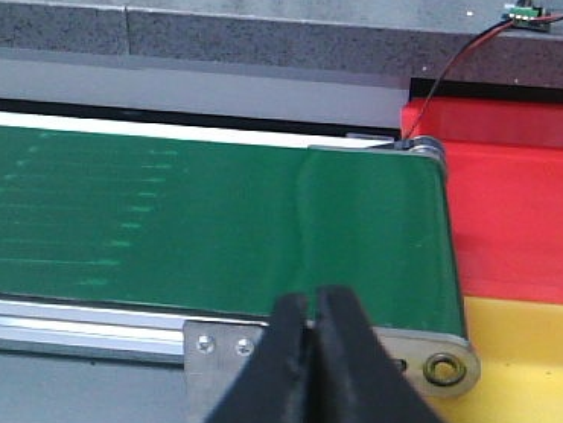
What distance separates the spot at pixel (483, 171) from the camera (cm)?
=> 54.5 centimeters
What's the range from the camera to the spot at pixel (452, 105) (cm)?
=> 56.8 centimeters
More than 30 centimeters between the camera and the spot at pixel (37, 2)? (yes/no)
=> yes
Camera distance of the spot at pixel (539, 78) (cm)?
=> 53.9 centimeters
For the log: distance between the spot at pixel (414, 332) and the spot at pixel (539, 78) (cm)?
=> 31.9 centimeters
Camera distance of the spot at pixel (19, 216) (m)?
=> 0.356 meters
